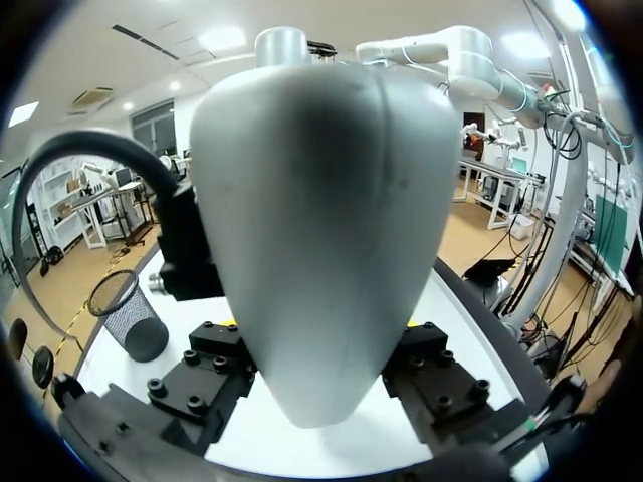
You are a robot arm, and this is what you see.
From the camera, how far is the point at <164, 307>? approx. 258 mm
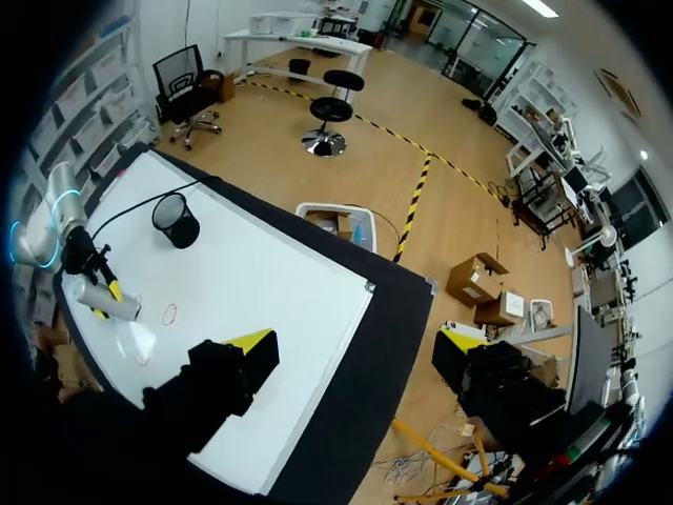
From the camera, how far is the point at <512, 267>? approx. 1671 mm
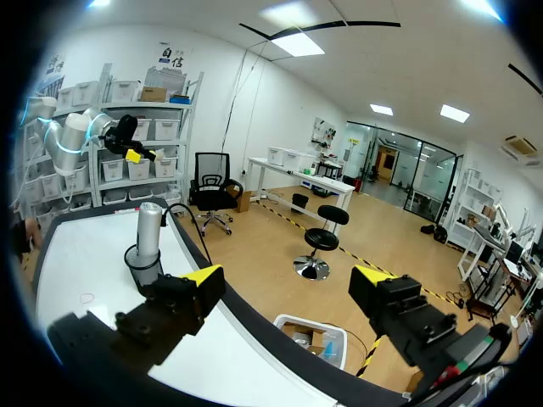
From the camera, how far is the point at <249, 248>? approx. 1803 mm
